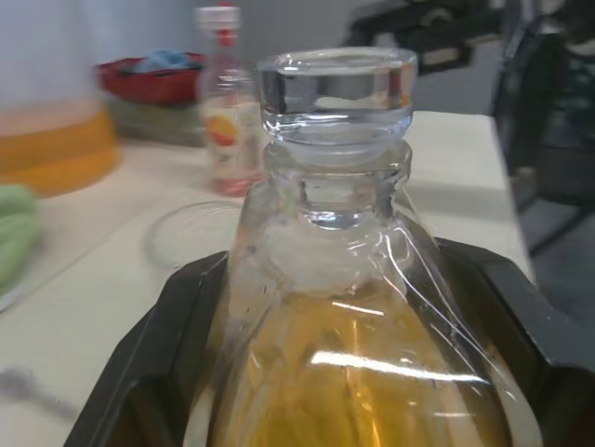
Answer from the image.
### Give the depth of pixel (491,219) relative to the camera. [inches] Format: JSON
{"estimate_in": 14.8}

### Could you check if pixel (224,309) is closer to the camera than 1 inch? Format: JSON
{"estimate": false}

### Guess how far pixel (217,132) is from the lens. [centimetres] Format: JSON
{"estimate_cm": 39.6}

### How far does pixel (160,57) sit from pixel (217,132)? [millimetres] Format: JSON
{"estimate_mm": 332}

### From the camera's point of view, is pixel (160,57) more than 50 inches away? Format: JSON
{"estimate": false}

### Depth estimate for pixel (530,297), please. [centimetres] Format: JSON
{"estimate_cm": 6.5}

